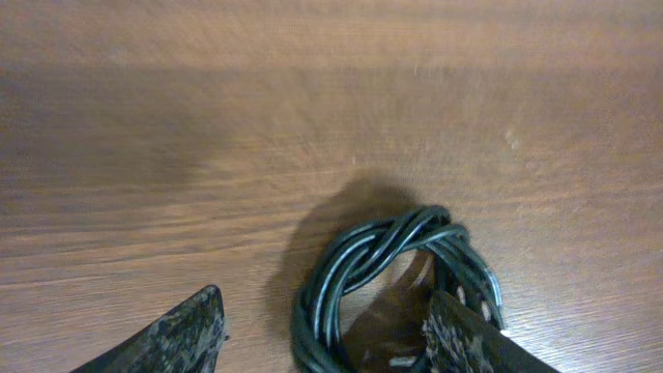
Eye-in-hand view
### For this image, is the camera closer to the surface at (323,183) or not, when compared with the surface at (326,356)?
no

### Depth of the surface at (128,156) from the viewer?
176 mm.

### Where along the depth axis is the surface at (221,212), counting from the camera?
Approximately 182 mm.

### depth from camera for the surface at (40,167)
Around 166 mm.

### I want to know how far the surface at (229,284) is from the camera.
Looks like 178 mm.

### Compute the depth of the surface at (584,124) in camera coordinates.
Maybe 248 mm.

